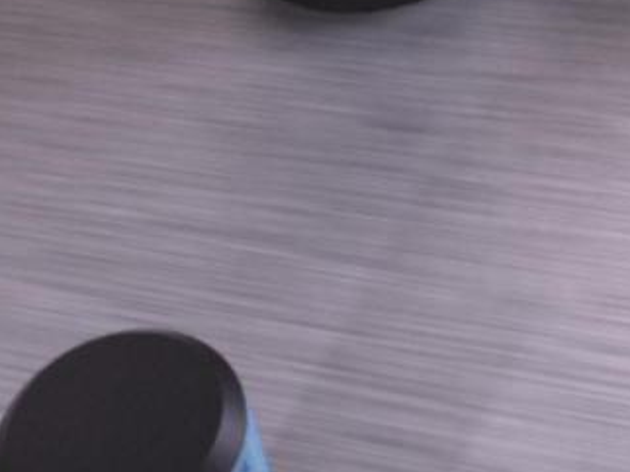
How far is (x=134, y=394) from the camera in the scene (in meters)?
0.240

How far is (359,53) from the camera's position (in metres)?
0.522

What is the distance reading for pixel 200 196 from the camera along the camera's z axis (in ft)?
1.544

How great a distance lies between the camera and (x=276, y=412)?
394 mm

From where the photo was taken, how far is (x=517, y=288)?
1.364ft

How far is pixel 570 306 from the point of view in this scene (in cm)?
40.7

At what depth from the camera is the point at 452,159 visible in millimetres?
466
